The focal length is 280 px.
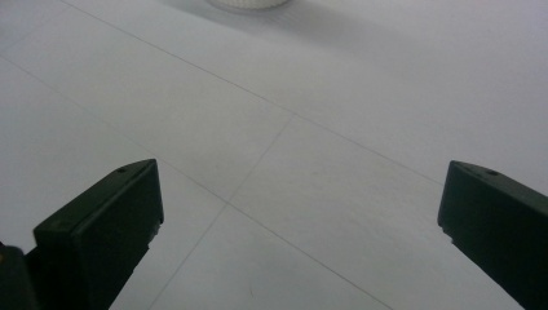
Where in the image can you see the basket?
[248,3]

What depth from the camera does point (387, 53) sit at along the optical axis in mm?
264

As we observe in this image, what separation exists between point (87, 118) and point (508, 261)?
0.289 m

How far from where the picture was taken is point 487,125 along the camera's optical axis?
0.728 feet

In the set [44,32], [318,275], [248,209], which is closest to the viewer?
[318,275]

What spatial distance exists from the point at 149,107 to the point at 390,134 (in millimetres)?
206

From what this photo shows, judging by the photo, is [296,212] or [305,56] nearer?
[296,212]

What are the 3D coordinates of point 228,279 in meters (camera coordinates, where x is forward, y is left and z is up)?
(0.179, 0.029, -0.080)

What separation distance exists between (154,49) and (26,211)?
0.582 feet

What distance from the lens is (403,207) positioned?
19.5 centimetres

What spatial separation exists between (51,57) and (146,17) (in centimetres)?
10.4

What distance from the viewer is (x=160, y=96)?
25.2 centimetres

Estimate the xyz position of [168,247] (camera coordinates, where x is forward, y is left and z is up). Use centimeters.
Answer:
(19.0, 7.1, -6.3)

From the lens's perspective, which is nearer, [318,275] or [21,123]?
[318,275]

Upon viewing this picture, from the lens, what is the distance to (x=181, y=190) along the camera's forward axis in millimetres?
209

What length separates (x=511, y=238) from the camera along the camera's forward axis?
0.069m

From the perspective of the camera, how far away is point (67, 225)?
2.21 inches

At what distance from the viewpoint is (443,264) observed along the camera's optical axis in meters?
0.177
